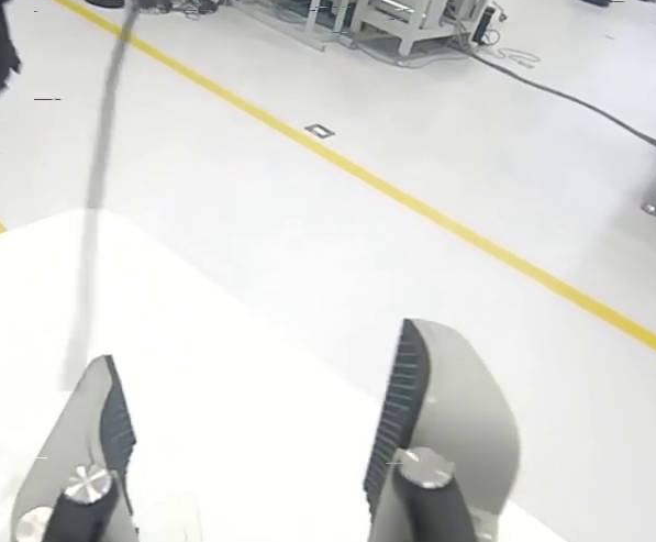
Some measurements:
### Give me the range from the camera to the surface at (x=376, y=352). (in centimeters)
152.4 cm

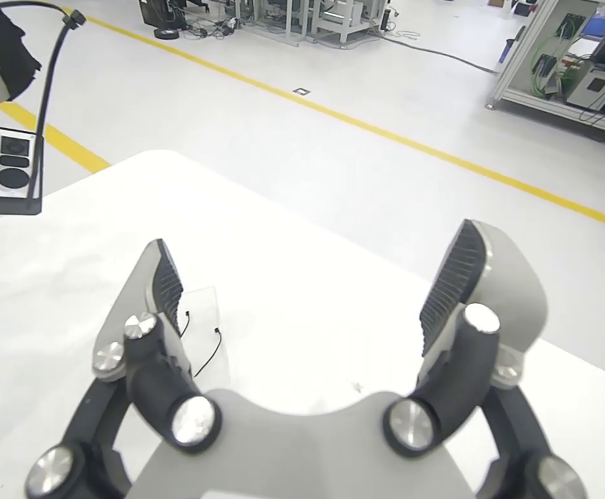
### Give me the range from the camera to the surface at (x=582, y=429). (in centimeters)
31.7 cm

